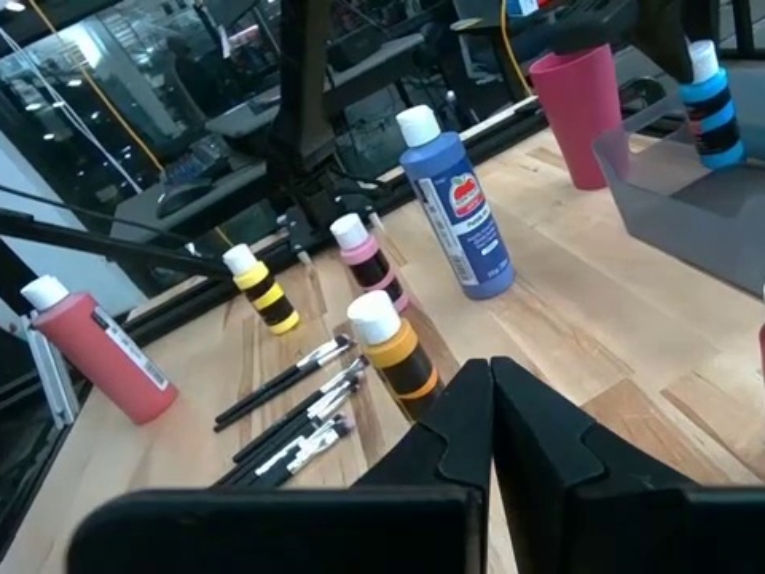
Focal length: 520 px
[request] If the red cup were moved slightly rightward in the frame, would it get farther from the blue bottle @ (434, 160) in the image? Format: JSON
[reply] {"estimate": "yes"}
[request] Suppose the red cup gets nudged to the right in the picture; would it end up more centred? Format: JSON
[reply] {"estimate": "no"}
